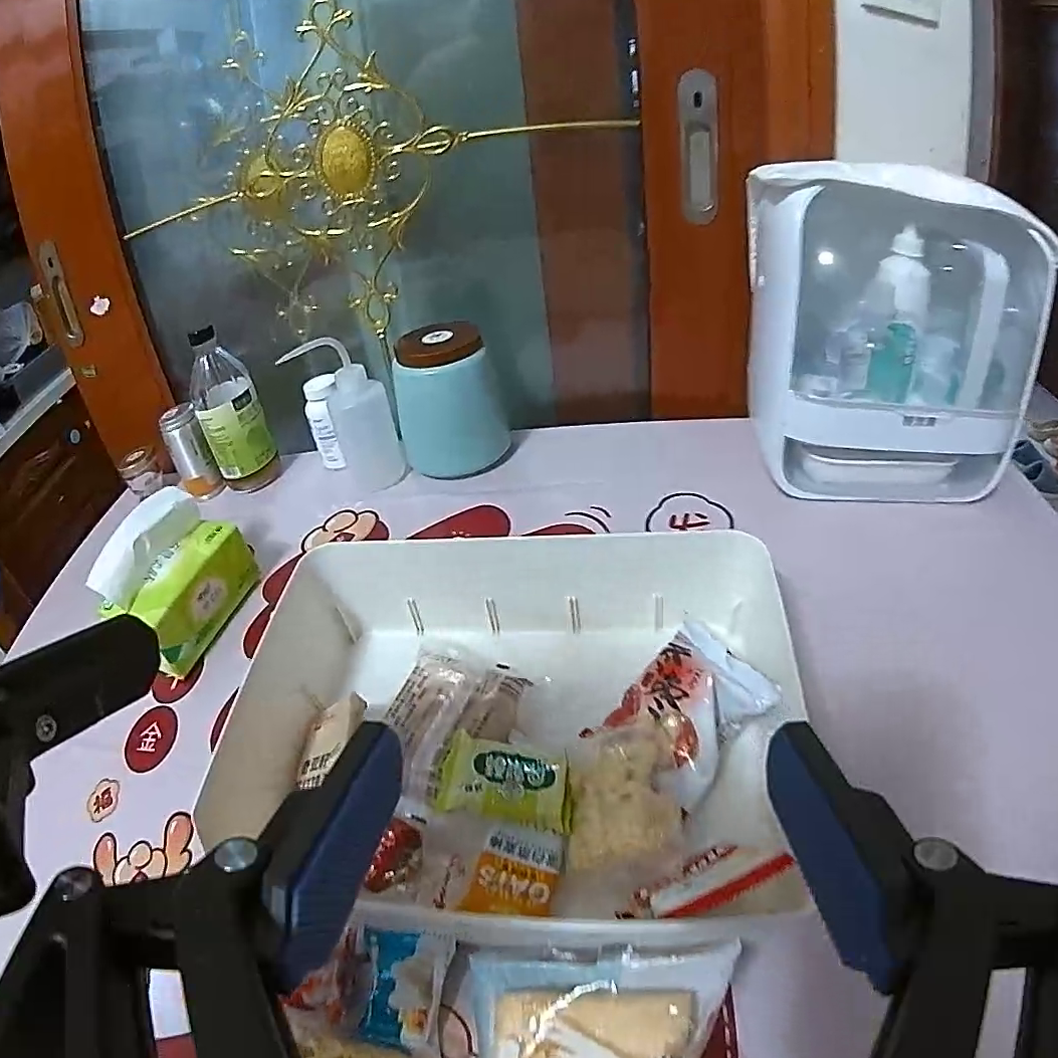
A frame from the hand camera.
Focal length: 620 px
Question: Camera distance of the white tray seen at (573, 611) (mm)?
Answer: Maybe 431 millimetres.

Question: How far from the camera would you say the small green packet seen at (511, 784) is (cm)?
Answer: I'd say 31.2 centimetres.

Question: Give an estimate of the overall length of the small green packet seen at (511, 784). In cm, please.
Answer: Somewhere around 6.8 centimetres.

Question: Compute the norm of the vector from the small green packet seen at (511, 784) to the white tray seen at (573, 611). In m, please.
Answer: Close to 0.149 metres.

